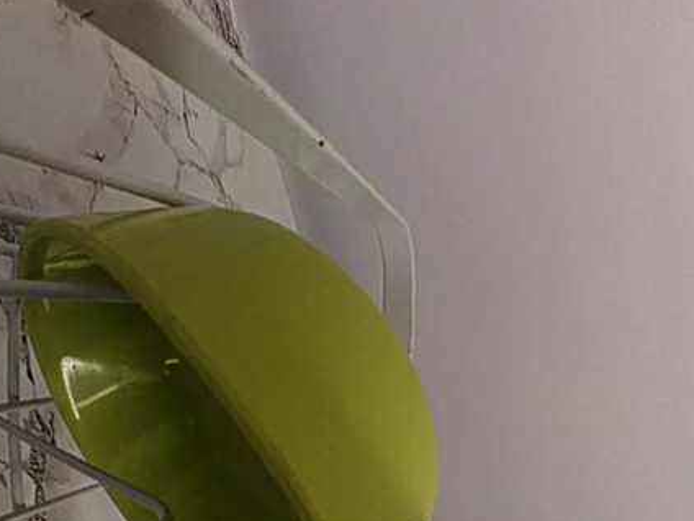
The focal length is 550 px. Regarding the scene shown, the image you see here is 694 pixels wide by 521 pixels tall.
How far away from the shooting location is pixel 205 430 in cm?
15.2

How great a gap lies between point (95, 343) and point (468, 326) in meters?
0.38

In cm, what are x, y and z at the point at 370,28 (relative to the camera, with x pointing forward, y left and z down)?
(31.8, -1.3, -14.1)

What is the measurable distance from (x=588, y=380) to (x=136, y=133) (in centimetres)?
44.8

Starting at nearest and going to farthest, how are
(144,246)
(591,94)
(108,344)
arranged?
(144,246) < (108,344) < (591,94)

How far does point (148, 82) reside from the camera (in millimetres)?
226

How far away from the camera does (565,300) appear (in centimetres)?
42.6

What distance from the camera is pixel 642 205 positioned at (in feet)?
1.15

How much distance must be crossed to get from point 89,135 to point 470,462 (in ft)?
1.90

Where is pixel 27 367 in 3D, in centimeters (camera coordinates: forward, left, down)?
(16.1, 10.7, 3.3)

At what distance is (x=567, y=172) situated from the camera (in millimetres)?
352

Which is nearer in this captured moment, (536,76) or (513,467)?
(536,76)

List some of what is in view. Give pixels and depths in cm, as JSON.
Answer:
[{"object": "bowl", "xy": [239, 405], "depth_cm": 6.5}]

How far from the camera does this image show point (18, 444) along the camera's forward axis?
0.506 ft

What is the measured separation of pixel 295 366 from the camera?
75 mm

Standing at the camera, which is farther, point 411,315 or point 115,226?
point 411,315

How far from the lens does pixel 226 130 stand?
0.29m

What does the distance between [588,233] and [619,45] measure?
14.5 centimetres
